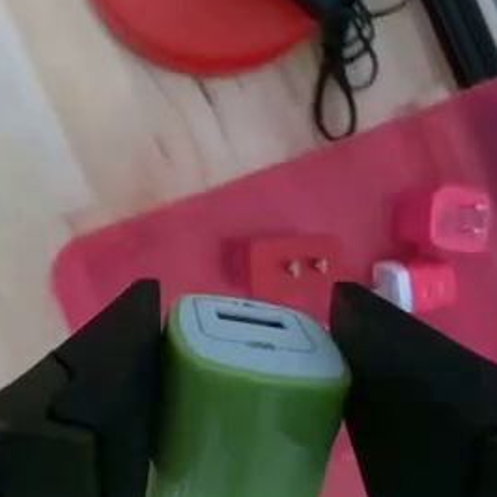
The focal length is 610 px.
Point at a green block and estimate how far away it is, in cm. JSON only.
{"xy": [245, 393], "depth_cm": 7.8}
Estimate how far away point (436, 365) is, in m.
0.072
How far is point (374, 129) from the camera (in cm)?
34.8
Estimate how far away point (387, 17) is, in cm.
35.6
